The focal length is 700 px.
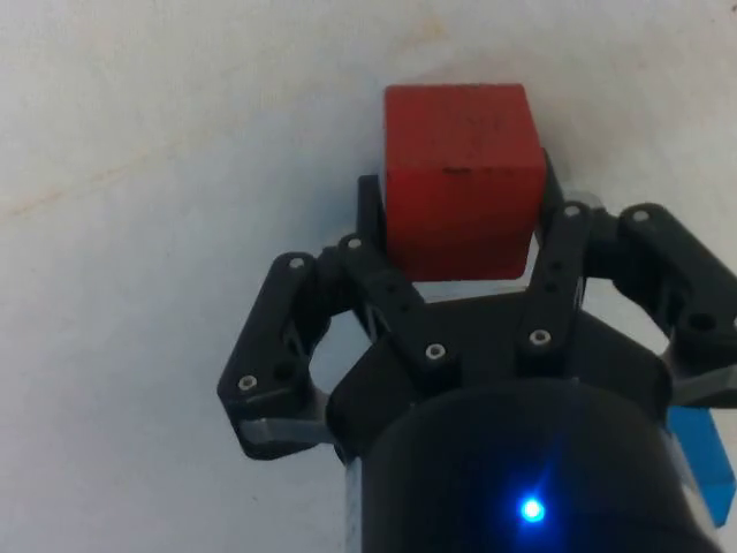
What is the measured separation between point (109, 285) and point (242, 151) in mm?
101

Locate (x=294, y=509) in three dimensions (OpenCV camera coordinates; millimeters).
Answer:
(-51, 147, 467)

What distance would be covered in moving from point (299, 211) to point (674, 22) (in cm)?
15.0

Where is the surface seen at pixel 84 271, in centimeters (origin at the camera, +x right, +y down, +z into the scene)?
(-12.7, -0.8, 31.3)

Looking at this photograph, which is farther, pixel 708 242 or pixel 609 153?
pixel 708 242

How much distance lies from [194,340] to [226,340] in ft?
0.052

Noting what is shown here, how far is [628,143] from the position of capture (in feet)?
0.859

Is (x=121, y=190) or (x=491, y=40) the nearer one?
(x=491, y=40)

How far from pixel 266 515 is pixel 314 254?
24.4 cm

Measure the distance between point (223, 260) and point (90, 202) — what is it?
0.058 metres

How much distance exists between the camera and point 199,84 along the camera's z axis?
0.247 metres

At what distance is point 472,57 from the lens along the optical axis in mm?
238

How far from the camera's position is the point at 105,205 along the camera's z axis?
0.937 ft

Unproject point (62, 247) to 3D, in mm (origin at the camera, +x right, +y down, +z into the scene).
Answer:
(-132, -18, 303)

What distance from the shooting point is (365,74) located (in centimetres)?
24.3

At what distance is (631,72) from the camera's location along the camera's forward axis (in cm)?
24.1

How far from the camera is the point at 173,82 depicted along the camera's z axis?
0.246 metres

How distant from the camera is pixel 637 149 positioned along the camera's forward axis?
26.4 centimetres

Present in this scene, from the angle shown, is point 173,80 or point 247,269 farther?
point 247,269

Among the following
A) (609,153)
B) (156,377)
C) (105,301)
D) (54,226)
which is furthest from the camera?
(156,377)

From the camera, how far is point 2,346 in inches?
13.81

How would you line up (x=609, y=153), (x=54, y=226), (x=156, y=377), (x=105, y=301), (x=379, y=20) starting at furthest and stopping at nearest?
(x=156, y=377) > (x=105, y=301) > (x=54, y=226) > (x=609, y=153) > (x=379, y=20)

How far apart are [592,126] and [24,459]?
0.372 meters
